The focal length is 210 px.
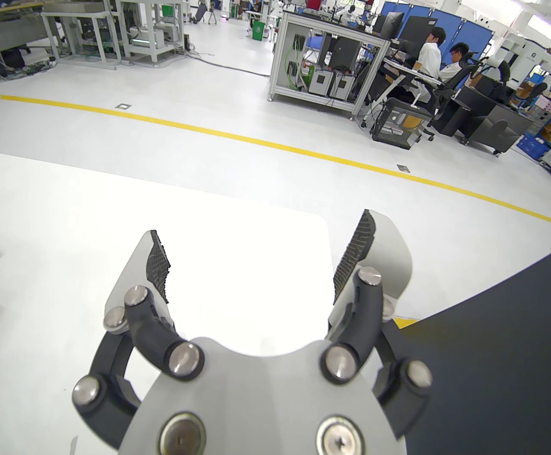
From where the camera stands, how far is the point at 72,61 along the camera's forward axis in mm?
2615

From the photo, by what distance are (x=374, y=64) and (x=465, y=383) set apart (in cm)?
288.6

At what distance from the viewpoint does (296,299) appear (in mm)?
325

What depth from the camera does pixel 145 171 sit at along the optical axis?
1.450m

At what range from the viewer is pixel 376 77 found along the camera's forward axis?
2.509 meters

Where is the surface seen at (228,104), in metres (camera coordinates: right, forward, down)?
(-0.441, 2.357, -1.361)

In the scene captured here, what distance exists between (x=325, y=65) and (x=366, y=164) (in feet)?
5.525

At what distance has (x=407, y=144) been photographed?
7.709 feet

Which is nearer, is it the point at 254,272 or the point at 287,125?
the point at 254,272

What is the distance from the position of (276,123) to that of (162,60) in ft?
7.829

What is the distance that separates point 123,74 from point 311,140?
2.588m

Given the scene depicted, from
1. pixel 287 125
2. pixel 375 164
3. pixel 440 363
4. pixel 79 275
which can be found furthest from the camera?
pixel 287 125

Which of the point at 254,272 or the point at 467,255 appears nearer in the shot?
the point at 254,272

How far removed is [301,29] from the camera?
2155 millimetres

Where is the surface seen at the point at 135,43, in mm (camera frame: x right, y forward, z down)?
(-1859, 2766, -2554)

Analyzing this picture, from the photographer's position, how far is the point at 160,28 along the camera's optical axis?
2.915m

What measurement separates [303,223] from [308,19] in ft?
8.795

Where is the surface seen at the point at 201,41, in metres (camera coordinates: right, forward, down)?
(-1.403, 4.275, -3.927)

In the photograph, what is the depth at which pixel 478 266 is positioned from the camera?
1337mm

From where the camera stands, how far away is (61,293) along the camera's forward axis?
11.06 inches

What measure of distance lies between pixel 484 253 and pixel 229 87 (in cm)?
324.4

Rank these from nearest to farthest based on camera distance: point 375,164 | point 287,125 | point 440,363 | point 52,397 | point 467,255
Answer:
point 52,397
point 440,363
point 467,255
point 375,164
point 287,125

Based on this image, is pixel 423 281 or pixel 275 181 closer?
pixel 423 281
